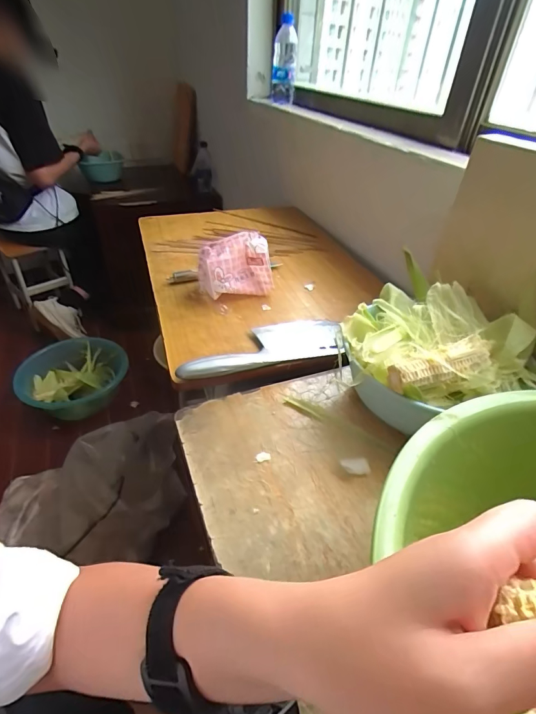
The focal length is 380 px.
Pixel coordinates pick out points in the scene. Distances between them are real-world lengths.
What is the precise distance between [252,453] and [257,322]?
200 mm

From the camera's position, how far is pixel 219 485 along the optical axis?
35.6 centimetres

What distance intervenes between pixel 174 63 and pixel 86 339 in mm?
748

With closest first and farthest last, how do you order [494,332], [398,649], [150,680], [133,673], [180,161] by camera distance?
[398,649], [150,680], [133,673], [494,332], [180,161]

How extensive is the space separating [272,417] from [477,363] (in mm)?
212

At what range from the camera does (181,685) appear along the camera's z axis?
0.177 metres

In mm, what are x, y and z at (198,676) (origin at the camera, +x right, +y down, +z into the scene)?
(-32, 148, 175)

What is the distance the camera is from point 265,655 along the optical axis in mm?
145

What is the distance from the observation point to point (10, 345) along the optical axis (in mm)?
1079

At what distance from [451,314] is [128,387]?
0.986 meters

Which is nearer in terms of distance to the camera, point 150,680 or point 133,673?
point 150,680

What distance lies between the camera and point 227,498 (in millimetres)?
347

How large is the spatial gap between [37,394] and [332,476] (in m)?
0.939

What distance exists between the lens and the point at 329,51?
0.760m

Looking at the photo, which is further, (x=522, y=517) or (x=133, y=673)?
(x=133, y=673)

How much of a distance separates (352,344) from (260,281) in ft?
0.705

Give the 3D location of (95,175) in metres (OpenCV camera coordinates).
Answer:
(-0.423, -0.445, 0.928)

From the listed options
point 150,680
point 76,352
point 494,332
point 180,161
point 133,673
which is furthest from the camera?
point 76,352

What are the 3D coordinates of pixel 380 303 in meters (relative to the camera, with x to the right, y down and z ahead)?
(0.123, -0.059, 0.416)

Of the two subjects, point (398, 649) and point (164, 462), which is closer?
point (398, 649)

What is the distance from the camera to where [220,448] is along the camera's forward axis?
0.386m

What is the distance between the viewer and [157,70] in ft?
2.431

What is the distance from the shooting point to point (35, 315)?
3.562 ft
